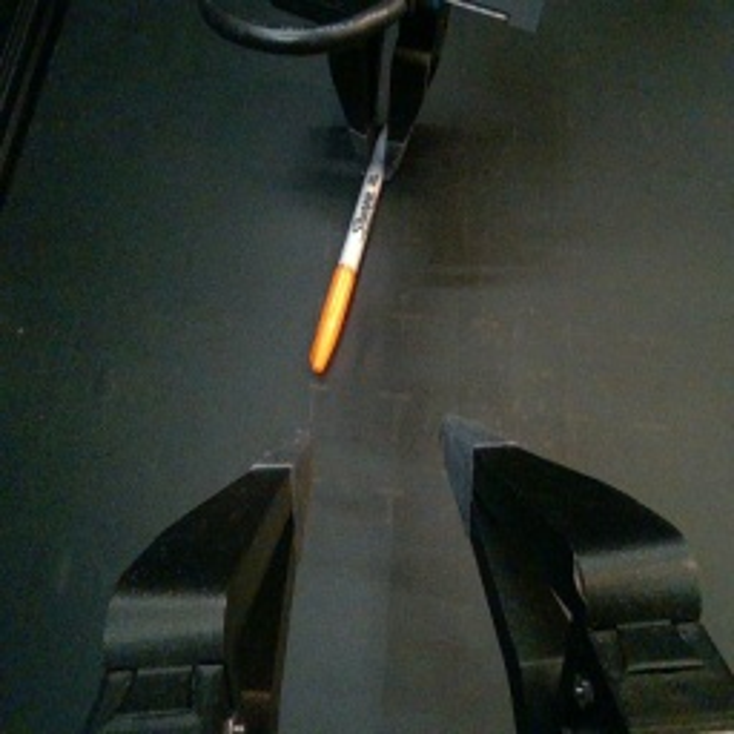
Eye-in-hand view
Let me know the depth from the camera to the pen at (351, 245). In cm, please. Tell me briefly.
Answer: Around 27.4 centimetres.
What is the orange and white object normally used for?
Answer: It is normally used for writing or drawing marks on surfaces.
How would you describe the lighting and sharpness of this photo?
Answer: The photo is dimly lit, and it looks grainy and slightly soft.
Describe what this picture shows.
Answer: An orange and white marker is held at one end by a black gripper over a dark surface, while another pair of black gripper fingers sits open in the foreground.
